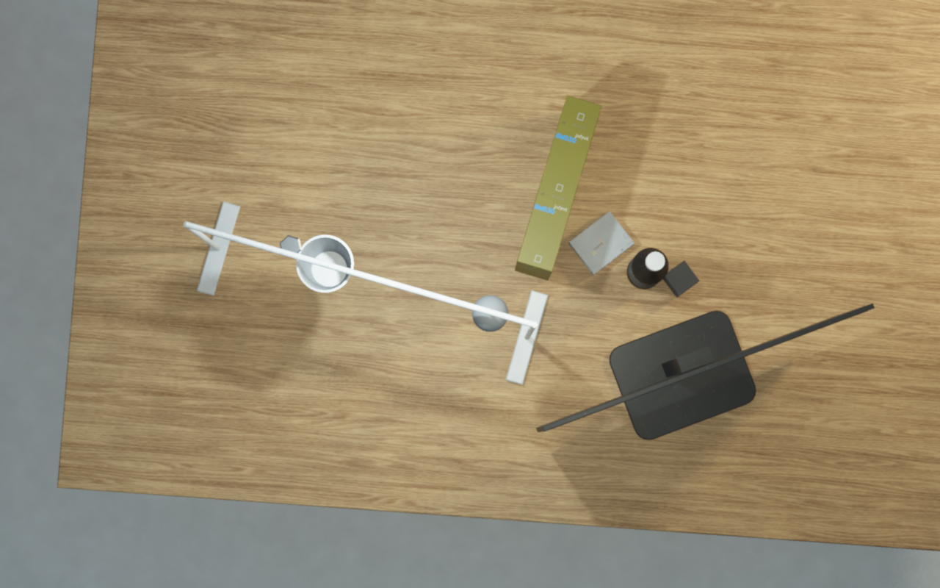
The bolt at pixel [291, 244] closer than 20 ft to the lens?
yep

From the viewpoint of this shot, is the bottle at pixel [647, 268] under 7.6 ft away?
nope

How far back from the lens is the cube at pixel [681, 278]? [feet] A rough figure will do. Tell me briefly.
From the viewpoint of this photo, the cube at pixel [681, 278] is 12 ft away.

